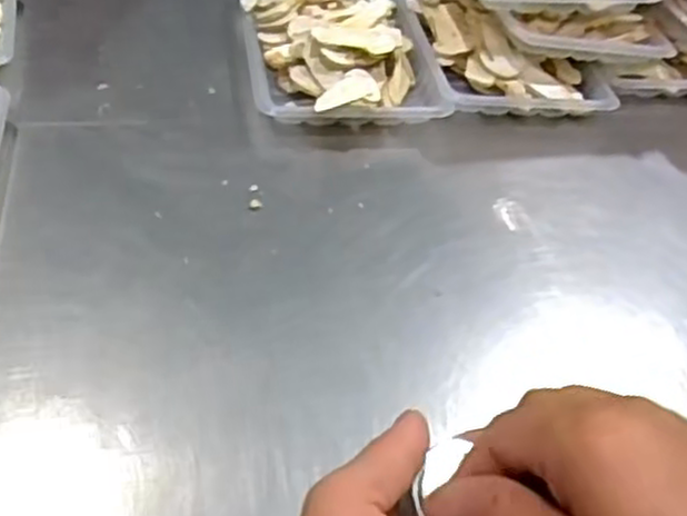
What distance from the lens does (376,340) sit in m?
0.461

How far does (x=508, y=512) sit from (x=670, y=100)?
1.734ft

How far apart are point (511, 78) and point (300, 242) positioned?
23.1 centimetres

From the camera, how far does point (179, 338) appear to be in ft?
1.441

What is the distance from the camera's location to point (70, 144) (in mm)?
536

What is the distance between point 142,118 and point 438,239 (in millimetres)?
227

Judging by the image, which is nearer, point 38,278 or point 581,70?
point 38,278

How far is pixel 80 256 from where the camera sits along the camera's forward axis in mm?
463

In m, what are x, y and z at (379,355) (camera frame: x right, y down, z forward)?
(0.020, 0.054, 0.455)

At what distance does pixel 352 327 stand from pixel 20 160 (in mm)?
244

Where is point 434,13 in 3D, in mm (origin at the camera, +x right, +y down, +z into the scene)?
(76, -203, 665)

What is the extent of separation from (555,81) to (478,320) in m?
0.248

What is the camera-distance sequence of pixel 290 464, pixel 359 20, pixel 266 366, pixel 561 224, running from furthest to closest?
1. pixel 359 20
2. pixel 561 224
3. pixel 266 366
4. pixel 290 464

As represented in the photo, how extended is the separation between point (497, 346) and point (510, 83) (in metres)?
0.237

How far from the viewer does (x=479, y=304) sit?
19.28 inches

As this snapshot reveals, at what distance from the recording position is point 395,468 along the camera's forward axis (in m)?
0.289

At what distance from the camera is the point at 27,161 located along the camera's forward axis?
51.8 cm

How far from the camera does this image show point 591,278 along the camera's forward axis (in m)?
0.522

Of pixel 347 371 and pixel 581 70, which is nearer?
pixel 347 371

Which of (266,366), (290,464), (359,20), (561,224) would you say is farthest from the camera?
(359,20)

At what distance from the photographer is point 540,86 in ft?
2.056

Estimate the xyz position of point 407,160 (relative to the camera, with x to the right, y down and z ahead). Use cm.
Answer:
(4.6, -7.0, 57.7)
